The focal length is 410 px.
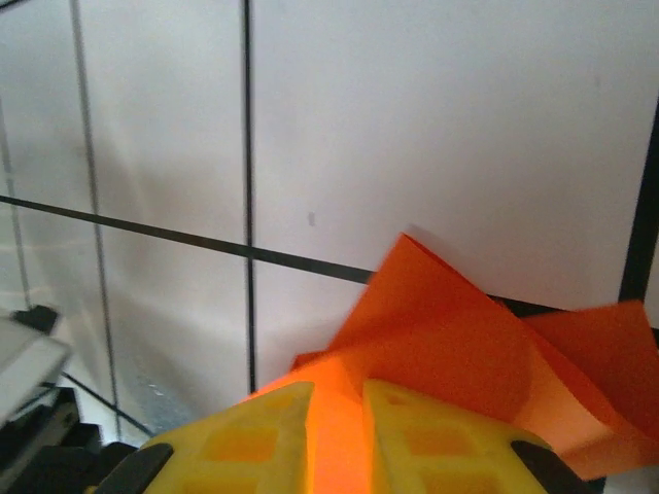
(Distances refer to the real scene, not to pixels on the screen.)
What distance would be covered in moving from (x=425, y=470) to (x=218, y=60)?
0.403 feet

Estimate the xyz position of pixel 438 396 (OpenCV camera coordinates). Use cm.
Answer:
(2.2, 2.9, 8.2)

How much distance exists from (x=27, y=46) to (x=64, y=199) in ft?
0.246

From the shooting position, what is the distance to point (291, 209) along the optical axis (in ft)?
0.390

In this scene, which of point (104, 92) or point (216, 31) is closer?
point (216, 31)

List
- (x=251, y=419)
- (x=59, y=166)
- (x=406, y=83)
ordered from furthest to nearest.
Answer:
(x=59, y=166), (x=406, y=83), (x=251, y=419)

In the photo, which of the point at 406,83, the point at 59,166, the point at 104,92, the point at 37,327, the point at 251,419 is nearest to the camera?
the point at 251,419

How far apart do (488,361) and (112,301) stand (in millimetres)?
175

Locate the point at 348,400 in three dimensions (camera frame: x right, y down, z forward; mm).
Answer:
(5, 39, 106)

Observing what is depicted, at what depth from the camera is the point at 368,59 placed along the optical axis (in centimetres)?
9.7

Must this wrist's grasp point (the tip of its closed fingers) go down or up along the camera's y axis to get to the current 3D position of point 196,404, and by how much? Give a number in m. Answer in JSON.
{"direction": "down", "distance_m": 0.028}

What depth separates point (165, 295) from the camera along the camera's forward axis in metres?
0.165

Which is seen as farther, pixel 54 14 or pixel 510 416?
pixel 54 14

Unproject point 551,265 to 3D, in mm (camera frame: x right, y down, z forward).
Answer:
(45, 3, 82)

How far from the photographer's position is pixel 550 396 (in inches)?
2.99

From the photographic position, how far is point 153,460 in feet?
0.197

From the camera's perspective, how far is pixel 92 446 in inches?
7.05

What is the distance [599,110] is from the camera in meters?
0.073

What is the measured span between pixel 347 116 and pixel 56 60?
0.526 feet

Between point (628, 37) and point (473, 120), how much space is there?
0.093 ft

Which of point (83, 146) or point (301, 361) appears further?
point (83, 146)

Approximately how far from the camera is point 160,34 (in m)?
0.139

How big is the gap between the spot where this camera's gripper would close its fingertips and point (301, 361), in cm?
3.5

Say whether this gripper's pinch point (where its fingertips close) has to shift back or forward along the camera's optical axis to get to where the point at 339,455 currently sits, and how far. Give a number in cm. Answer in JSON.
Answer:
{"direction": "forward", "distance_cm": 1.9}

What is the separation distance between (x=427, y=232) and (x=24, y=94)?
0.739ft

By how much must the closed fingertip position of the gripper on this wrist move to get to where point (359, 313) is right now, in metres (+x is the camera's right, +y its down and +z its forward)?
(0.006, -0.018, 0.016)

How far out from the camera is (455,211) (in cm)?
9.2
